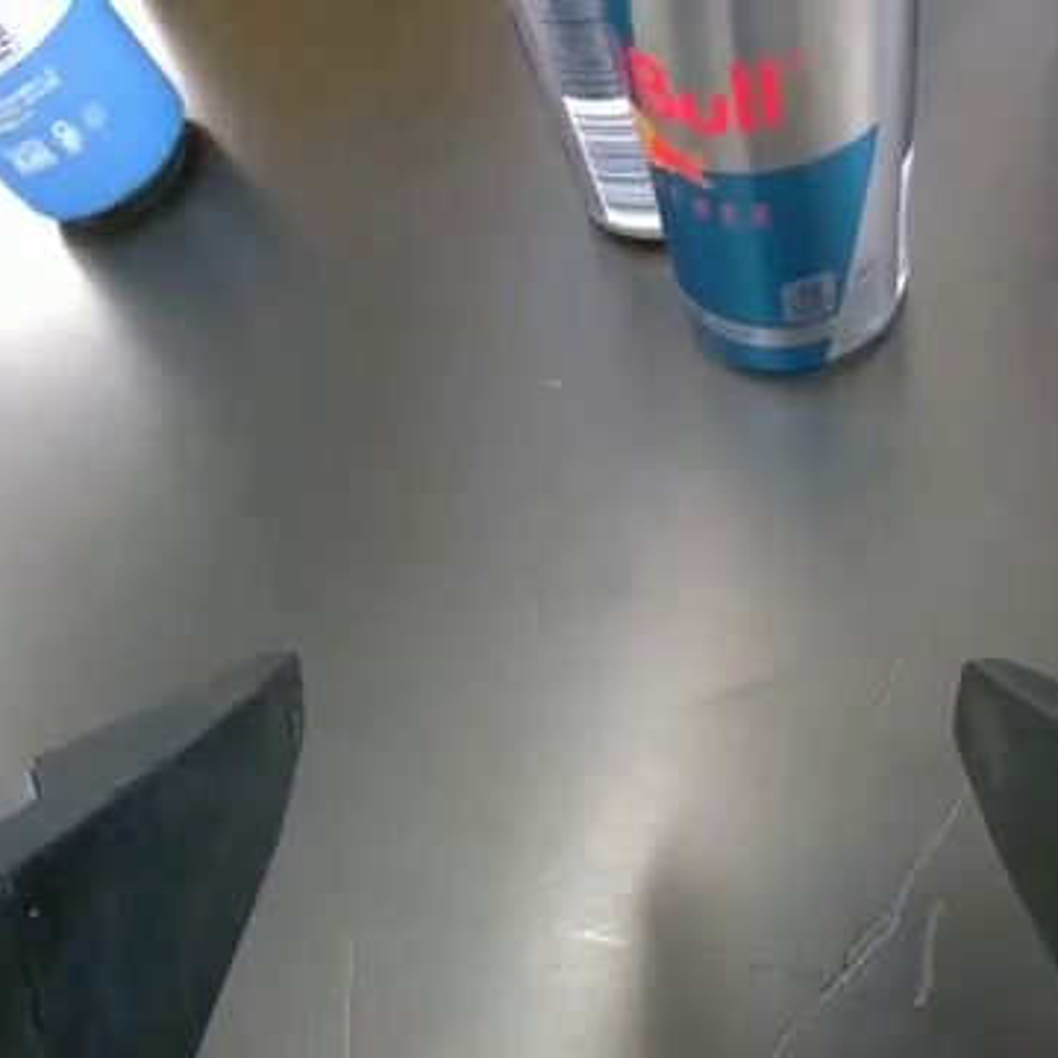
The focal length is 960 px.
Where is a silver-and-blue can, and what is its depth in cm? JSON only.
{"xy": [789, 160], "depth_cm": 16.5}
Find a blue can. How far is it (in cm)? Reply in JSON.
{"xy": [33, 104], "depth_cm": 28.2}
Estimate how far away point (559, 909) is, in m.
0.189
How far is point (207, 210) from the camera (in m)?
0.314
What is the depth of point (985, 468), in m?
0.202
